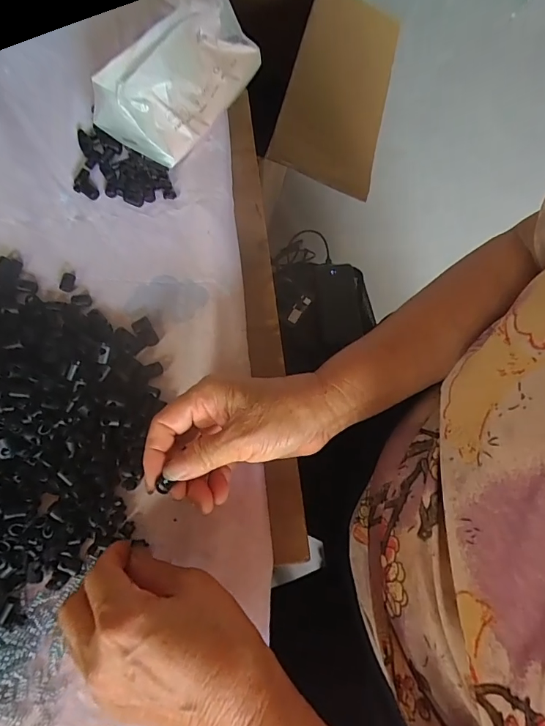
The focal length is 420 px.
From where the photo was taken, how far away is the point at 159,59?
1.171 feet

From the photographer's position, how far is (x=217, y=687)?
21.5 centimetres

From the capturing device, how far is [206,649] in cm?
22.2

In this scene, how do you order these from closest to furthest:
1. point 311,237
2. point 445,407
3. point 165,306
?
1. point 445,407
2. point 165,306
3. point 311,237

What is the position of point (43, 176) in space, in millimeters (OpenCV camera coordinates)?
(-216, -176, 392)

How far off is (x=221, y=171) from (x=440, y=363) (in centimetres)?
26.0

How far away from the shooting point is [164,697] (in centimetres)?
21.7

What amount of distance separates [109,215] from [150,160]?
0.065 meters

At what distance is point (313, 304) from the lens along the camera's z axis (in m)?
0.711

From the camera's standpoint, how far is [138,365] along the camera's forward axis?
33.9cm

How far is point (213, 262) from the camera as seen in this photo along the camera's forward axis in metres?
0.366

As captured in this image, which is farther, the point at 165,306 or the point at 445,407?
the point at 165,306

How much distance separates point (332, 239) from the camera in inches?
44.16

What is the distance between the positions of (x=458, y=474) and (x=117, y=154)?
0.399 meters

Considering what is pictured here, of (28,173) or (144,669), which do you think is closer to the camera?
(144,669)

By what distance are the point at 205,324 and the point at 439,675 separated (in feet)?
0.914

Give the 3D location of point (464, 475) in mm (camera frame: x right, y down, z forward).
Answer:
(108, 63, 241)

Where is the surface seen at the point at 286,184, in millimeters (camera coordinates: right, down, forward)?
(26, -322, 755)

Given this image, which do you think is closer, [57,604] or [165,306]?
[57,604]

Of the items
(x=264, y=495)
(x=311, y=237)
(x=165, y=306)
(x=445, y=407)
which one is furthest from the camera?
(x=311, y=237)

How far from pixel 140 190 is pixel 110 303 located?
11.3 cm

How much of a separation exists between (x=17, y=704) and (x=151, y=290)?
0.303 meters

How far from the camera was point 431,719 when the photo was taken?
9.93 inches
